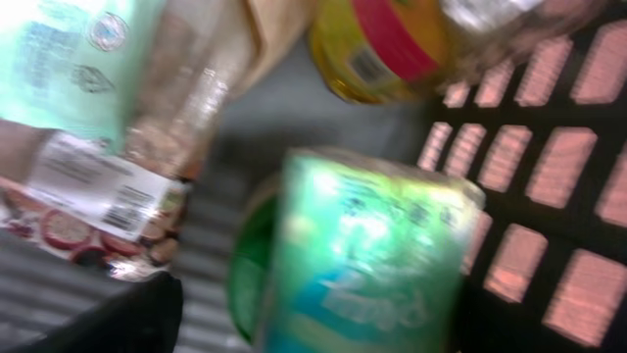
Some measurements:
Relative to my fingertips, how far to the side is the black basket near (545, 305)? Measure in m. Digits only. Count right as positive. 0.068
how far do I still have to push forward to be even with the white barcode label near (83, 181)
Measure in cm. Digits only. 4.7
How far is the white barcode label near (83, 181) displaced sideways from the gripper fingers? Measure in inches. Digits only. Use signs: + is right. -3.8
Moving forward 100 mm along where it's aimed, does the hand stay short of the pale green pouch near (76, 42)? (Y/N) N
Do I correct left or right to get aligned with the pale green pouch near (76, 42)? left
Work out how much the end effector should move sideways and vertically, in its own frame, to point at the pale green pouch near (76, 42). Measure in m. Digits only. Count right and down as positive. -0.079, -0.066
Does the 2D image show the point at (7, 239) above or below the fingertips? above
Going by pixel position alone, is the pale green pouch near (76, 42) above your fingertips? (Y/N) Y
